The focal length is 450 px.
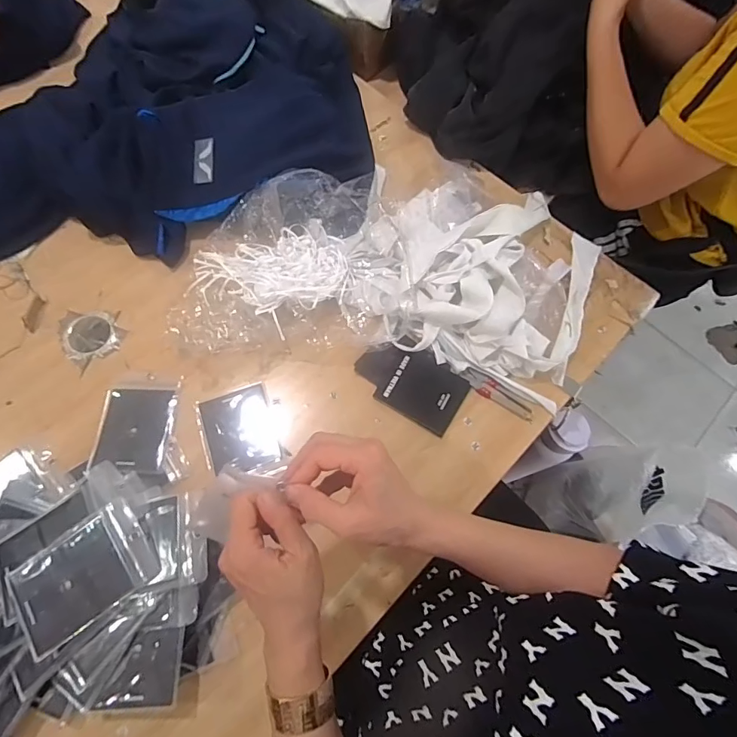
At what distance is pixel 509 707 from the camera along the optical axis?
26.1cm

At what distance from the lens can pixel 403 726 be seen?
1.056ft

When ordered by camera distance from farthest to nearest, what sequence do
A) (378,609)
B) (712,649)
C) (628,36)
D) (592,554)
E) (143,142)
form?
(628,36) → (143,142) → (378,609) → (592,554) → (712,649)

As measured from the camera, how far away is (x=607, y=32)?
563 mm

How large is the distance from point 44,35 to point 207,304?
62.8cm

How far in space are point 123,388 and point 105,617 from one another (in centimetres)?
25.8

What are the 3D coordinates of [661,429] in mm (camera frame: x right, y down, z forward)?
(882, 183, 1346)

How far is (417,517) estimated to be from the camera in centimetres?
34.5

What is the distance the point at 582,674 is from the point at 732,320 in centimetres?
166.0

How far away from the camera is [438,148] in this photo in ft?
2.313

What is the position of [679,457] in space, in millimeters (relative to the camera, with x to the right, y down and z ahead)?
(733, 209, 1053)

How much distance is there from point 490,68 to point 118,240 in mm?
586

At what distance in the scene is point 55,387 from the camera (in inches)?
22.06

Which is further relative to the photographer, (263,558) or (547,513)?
(547,513)

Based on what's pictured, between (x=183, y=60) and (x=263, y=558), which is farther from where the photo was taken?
(x=183, y=60)

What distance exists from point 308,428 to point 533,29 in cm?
62.3

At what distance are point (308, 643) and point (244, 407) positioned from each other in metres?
0.297

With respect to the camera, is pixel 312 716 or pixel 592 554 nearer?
pixel 312 716

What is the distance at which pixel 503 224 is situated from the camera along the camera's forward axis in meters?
0.601

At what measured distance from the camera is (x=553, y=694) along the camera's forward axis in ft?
0.802

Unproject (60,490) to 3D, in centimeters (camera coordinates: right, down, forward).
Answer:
(-34.9, 13.8, 50.6)

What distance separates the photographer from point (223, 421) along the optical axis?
1.810ft

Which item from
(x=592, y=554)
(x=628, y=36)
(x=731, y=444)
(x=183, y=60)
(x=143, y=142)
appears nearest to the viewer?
(x=592, y=554)
